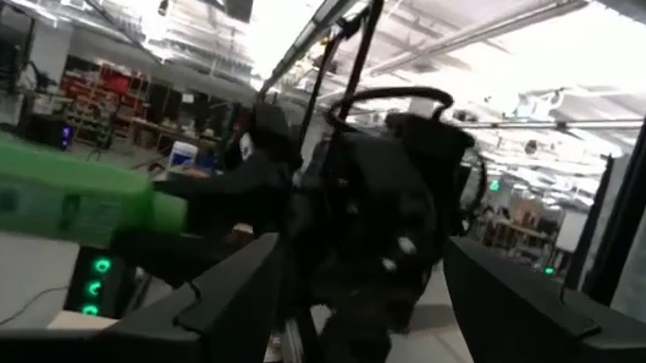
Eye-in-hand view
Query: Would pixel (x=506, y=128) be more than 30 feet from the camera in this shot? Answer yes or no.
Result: no
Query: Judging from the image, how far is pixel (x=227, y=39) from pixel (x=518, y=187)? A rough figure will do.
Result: Somewhere around 12 feet.
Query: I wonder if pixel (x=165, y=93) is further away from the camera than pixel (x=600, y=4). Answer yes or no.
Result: yes
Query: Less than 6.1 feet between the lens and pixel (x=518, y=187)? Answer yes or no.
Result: no
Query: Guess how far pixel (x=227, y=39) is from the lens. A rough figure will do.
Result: I'd estimate 15 feet.
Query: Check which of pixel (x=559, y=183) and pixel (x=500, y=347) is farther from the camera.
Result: Pixel (x=559, y=183) is further.
